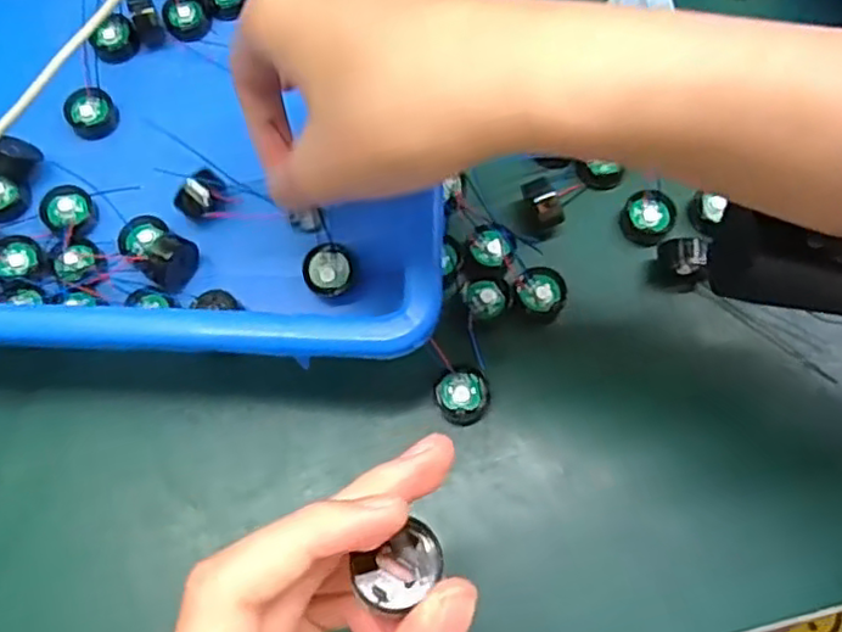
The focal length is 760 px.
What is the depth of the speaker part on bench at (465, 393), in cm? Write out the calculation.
Opposite edges: (462, 367), (462, 426)
Real span ~ 2.3 cm
Span in pixels = 426 - 367 = 59 px
Distance from the camera = focal length * real span / span in pixels = 760 * 2.3 / 59 = 29.6 cm
